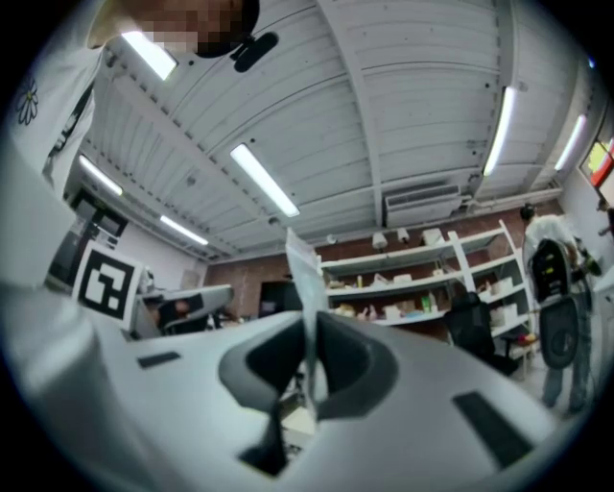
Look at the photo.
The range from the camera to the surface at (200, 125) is 1.202 meters.
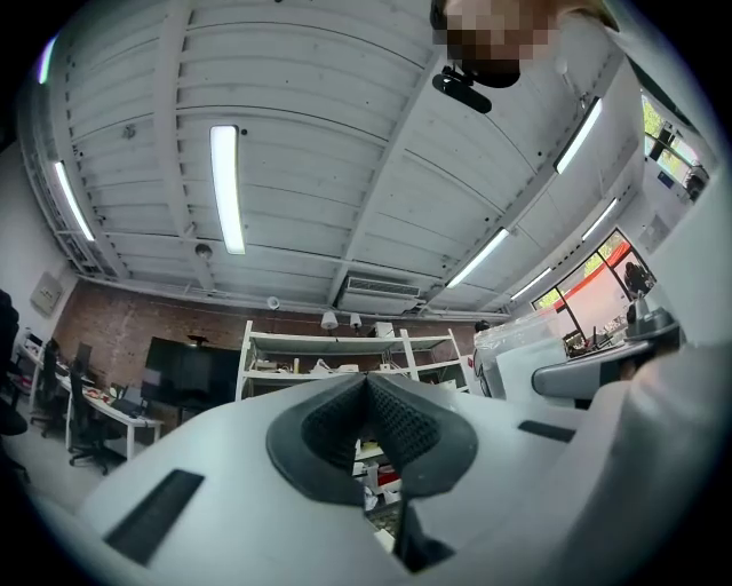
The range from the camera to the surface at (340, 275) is 2.338 meters.
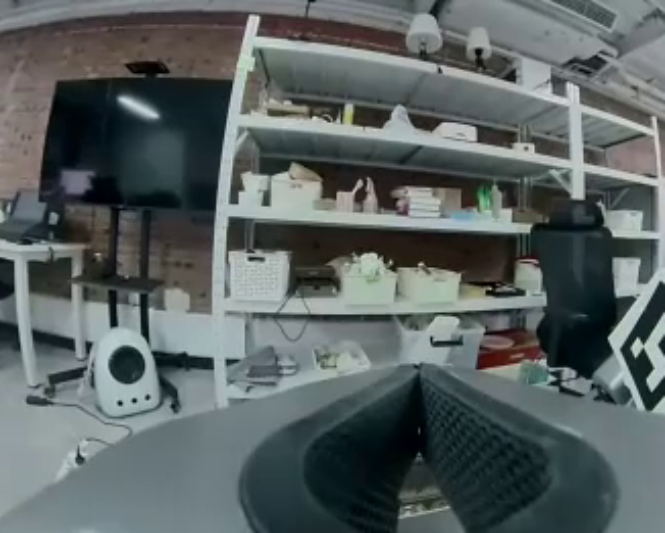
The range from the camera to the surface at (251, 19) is 1.284 meters.
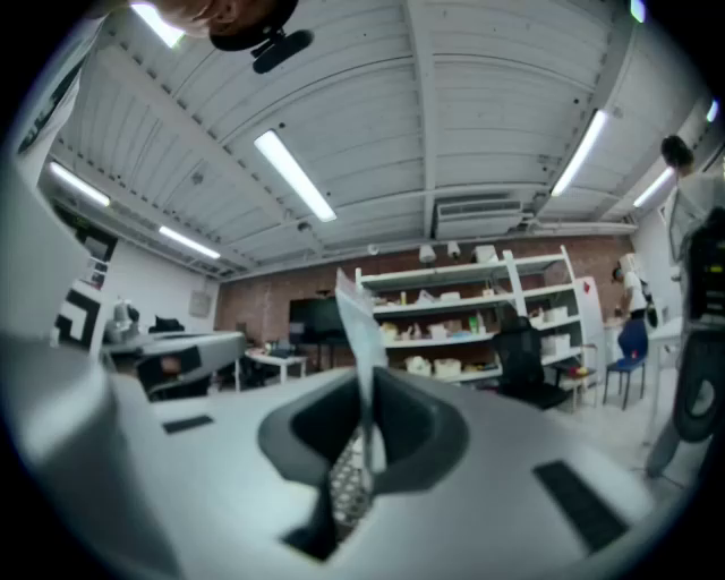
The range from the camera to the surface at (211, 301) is 3.869 meters.
